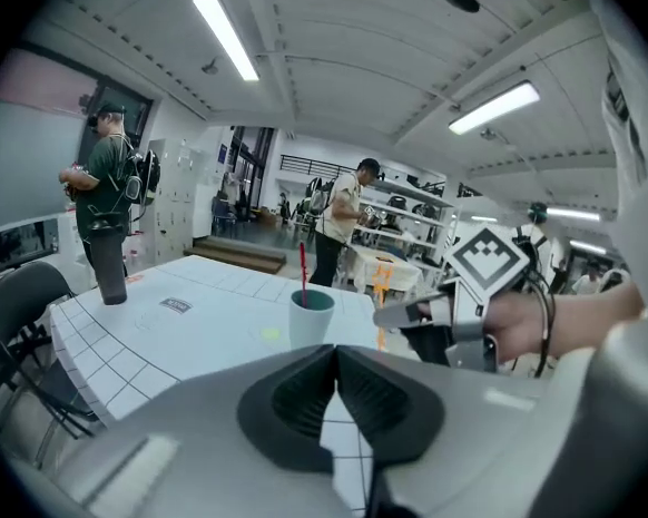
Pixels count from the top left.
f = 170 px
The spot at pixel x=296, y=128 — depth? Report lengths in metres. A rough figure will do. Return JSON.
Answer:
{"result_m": 2.7}
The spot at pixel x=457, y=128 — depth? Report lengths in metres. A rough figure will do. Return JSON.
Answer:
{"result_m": 1.4}
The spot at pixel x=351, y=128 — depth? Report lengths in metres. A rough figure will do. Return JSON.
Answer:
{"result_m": 2.7}
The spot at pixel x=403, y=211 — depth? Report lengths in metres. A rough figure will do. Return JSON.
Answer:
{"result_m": 2.5}
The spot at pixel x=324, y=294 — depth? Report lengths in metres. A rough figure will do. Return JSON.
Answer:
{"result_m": 0.3}
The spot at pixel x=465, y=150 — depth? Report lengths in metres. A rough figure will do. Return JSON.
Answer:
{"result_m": 2.2}
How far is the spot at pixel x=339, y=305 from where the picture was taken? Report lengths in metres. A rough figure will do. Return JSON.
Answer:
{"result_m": 0.5}
